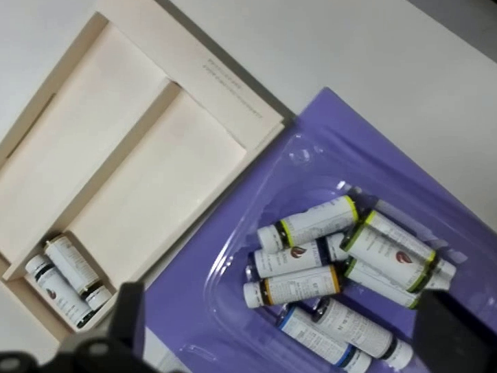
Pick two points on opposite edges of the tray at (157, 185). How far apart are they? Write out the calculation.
Actual span ≈ 18.5 cm
Opposite edges: (33, 96), (182, 234)
Apparent span = √((182 - 33)² + (234 - 96)²) = 203 px
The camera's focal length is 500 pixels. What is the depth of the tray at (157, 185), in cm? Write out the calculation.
Distance from the camera = focal length × actual span / apparent span = 500 × 18.5 / 203 = 45.6 cm
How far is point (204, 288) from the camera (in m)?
0.45
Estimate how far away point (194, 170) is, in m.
0.44
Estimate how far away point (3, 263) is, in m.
0.50
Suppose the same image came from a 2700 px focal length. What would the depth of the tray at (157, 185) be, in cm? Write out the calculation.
Distance from the camera = focal length × actual span / apparent span = 2700 × 18.5 / 203 = 246.1 cm
